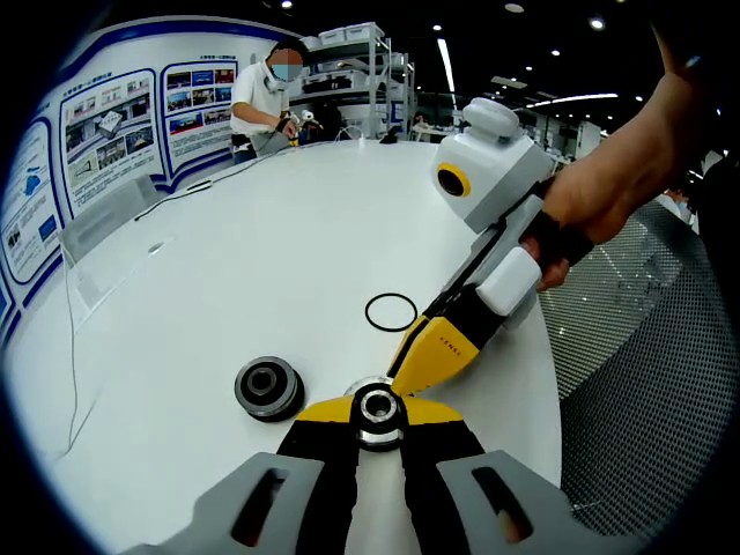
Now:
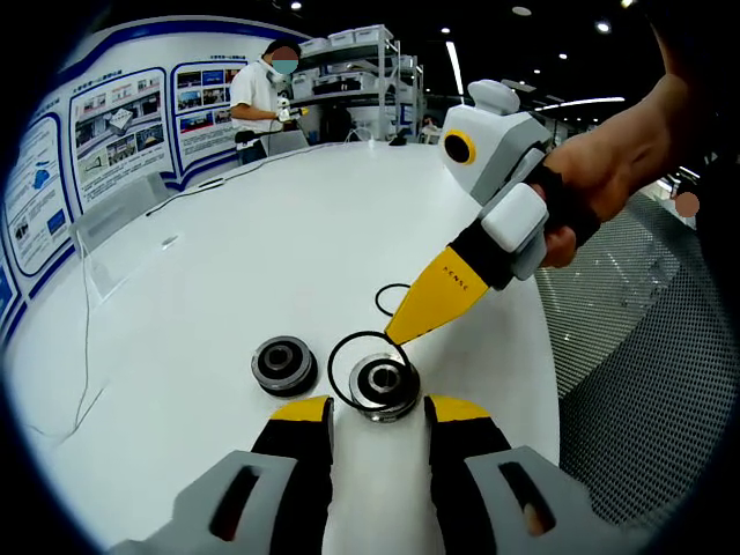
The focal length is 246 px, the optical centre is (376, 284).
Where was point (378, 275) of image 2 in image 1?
[369, 284]
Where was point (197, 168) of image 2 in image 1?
[187, 169]
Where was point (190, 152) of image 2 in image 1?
[179, 153]
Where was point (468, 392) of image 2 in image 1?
[467, 413]
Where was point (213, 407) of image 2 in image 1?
[199, 431]
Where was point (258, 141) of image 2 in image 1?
[250, 144]
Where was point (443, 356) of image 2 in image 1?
hidden
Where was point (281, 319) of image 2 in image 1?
[266, 335]
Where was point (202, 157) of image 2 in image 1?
[192, 159]
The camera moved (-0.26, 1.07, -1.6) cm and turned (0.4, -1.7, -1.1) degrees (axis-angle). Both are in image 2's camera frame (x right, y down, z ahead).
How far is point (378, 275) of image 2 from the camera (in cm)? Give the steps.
In image 1: (369, 284)
Lens distortion: small
With the camera's turn undone = (369, 284) rotated by (-0.4, 1.7, 1.1) degrees = (376, 286)
Disparity in y = 286 - 275 = 11 px
Pixels from centre = 286 - 284 = 2 px
Depth = (focal length · move down - pixels from centre · move ahead) / disparity = (246 · 1.07 - 2 · (-1.6)) / 11 = (263.22 - (-3.2)) / 11 = 266.42 / 11 = 24.2 cm
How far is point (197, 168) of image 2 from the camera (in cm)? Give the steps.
In image 1: (187, 169)
Lens distortion: too large to triangulate
Estimated depth ≈ 162.9 cm
